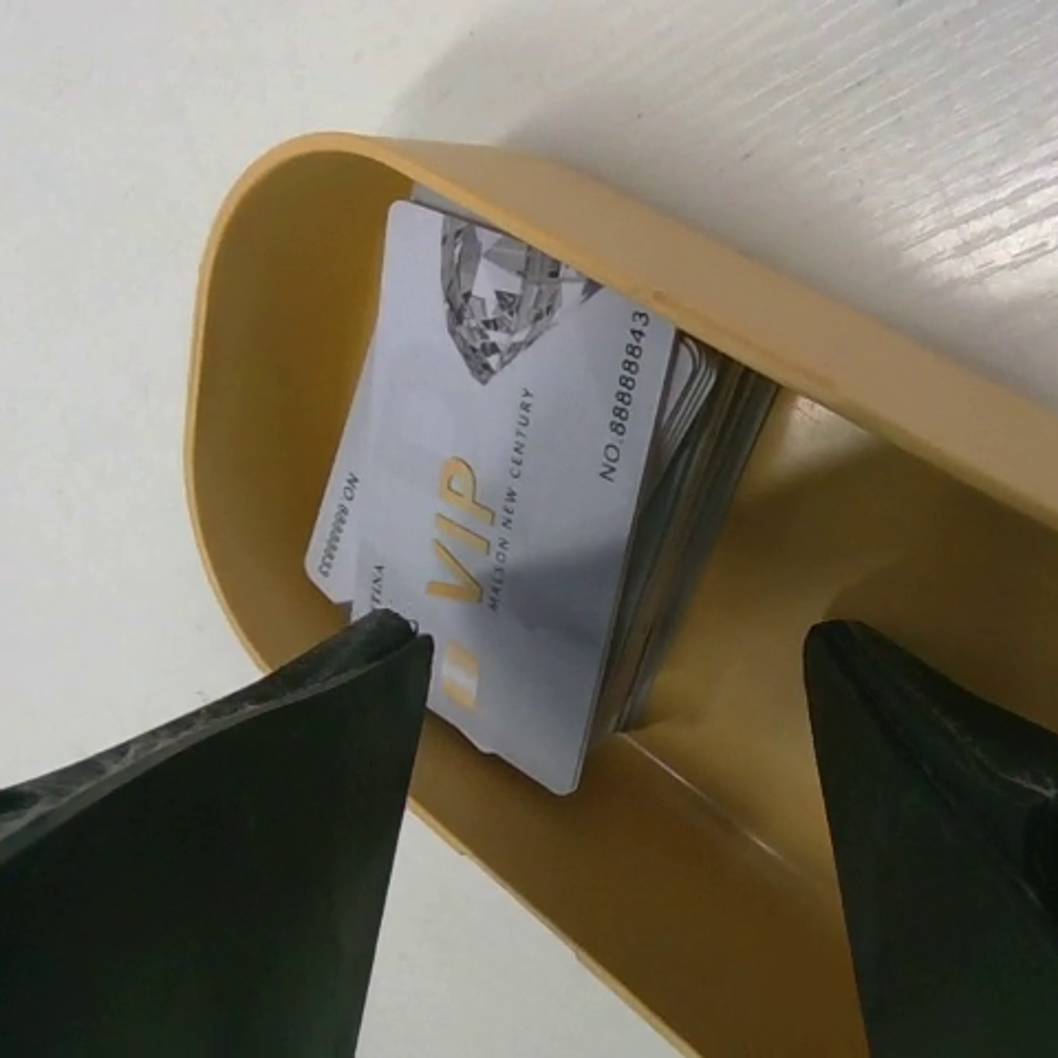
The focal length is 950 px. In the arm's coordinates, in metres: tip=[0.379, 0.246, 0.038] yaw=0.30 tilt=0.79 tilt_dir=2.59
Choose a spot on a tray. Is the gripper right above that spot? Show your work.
Tray: pixel (951, 519)
Where the gripper would land: (628, 632)
Gap right in the image ≈ 0.043 m
Gap up in the image ≈ 0.022 m
Image right, in the arm's axes = (cos(yaw), sin(yaw)) = (cos(0.30), sin(0.30)) = (0.955, 0.296)
Image up, in the arm's axes = (-sin(yaw), cos(yaw)) = (-0.296, 0.955)
Move = gap right × image right + gap up × image up = 0.043 × (0.955, 0.296) + 0.022 × (-0.296, 0.955) = (0.035, 0.034) m
Goal = tip + move = (0.379, 0.246) + (0.035, 0.034) = (0.414, 0.280) m
Length of the move = √(0.035² + 0.034²) = 0.049 m
Lined up (within 0.02 m)? 0.049 ≥ 0.02, so no
